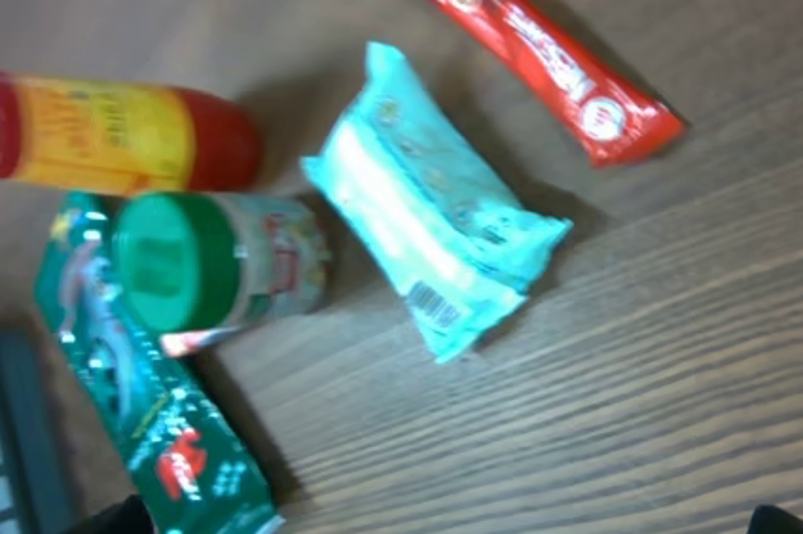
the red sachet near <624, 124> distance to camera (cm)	22.5
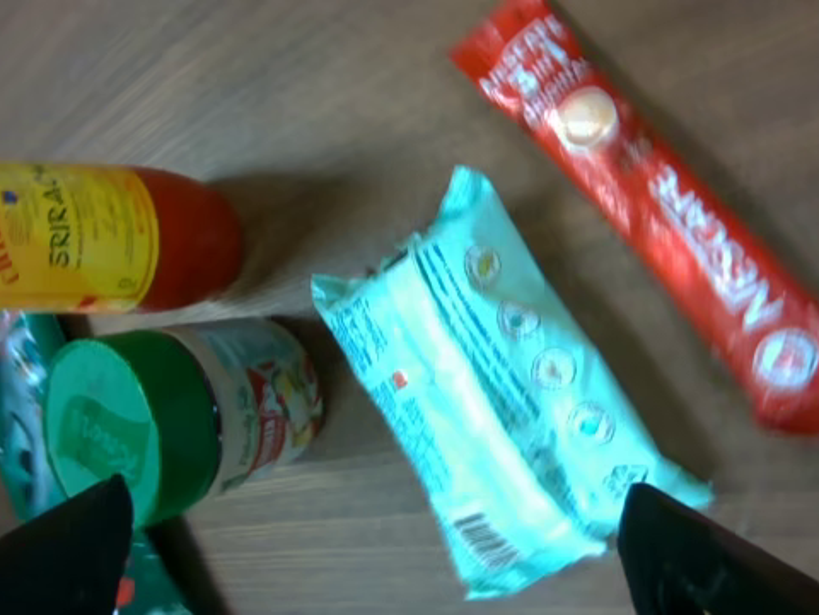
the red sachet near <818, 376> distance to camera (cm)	13.8
